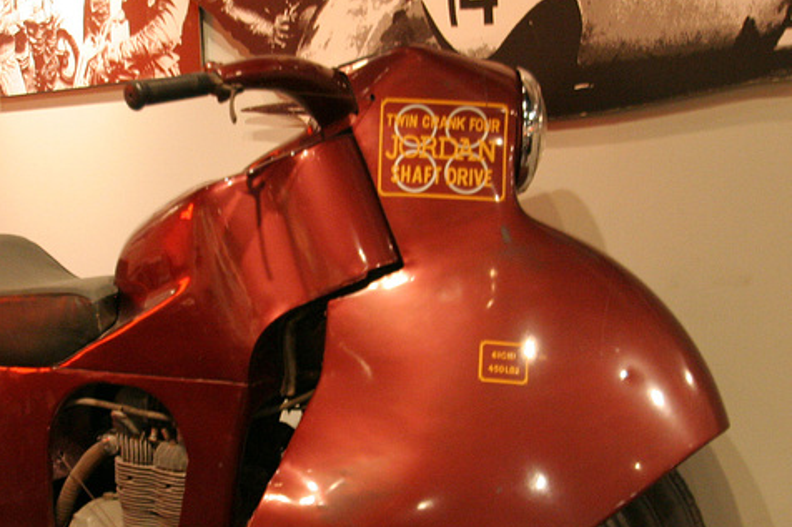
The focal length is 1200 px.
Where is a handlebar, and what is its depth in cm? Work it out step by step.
Location: (257, 77)
Edge pixels: (128, 83), (351, 87)
Apparent size = √((351 − 128)² + (87 − 83)²) = 223 px
Real size ≈ 38.8 cm
Depth = focal length × real size ÷ apparent size = 1200 × 38.8 ÷ 223 = 208.8 cm
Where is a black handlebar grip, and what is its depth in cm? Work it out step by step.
Location: (170, 88)
Edge pixels: (123, 97), (222, 80)
Apparent size = √((222 − 123)² + (97 − 80)²) = 100 px
Real size ≈ 17.2 cm
Depth = focal length × real size ÷ apparent size = 1200 × 17.2 ÷ 100 = 206.4 cm
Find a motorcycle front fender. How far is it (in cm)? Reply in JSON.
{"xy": [466, 429], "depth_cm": 202.3}
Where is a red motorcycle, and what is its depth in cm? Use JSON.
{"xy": [306, 421], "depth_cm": 212.9}
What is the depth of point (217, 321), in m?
2.257
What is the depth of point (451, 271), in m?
2.095
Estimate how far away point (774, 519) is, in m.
2.508
